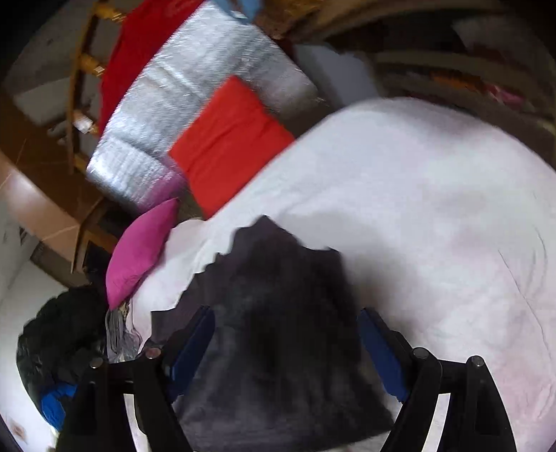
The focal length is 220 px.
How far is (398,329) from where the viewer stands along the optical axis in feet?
0.502

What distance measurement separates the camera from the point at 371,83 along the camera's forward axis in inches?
27.67

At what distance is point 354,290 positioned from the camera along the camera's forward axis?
208 mm

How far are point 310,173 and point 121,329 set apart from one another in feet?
2.877

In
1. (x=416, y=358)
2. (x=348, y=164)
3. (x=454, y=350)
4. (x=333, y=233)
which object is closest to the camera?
(x=416, y=358)

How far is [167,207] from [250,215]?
18.64 inches

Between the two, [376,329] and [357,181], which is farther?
[357,181]

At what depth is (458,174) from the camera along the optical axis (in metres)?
0.186

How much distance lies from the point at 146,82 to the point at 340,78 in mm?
745

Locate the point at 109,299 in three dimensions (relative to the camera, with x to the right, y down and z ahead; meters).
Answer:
(-0.656, 0.264, 0.621)

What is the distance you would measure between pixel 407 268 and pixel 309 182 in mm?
250

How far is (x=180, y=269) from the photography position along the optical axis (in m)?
0.568

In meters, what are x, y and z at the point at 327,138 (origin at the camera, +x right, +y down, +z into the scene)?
(0.106, -0.194, 0.448)

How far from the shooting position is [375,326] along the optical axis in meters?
0.086

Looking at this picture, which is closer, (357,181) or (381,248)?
(381,248)

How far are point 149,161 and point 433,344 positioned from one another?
1051 millimetres

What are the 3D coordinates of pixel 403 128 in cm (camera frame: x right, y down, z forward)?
(20.6, -16.8, 29.4)

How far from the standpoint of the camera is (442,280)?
148mm

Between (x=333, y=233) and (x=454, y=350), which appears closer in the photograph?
(x=454, y=350)

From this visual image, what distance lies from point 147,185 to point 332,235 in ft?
3.078

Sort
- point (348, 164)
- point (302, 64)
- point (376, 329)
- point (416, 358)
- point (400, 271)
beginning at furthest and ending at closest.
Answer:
1. point (302, 64)
2. point (348, 164)
3. point (400, 271)
4. point (376, 329)
5. point (416, 358)

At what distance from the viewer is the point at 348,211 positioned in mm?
279

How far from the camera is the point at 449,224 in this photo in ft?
0.555
